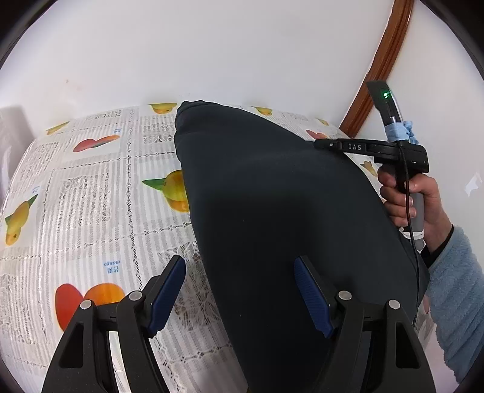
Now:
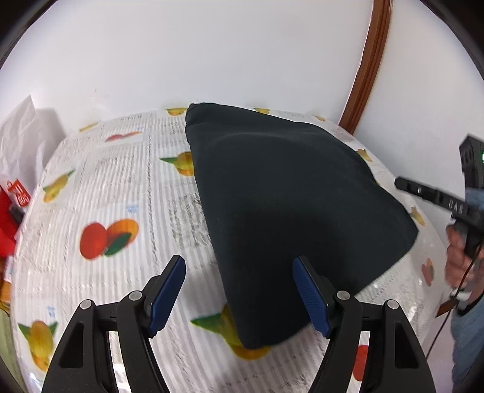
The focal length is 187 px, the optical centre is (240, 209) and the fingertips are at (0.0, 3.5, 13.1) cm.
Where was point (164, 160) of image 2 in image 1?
[148, 184]
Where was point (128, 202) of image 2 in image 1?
[106, 256]
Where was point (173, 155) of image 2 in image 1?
[159, 176]
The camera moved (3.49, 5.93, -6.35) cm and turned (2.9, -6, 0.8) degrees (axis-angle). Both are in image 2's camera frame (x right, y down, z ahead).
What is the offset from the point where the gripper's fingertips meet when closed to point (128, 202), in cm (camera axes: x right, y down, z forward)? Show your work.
Match in image 1: (106, 256)
Lens distortion: too large to triangulate
Depth ≈ 20.7 cm
Right of the camera ≈ -14.2 cm
Down from the camera ≈ -0.8 cm
From the fingertips = (right, down, depth) − fingertips = (-14.2, -0.8, 20.7) − (0.0, 3.5, 13.1) = (-14.2, -4.3, 7.6) cm
If I closed now, would that point be between the fingertips? no
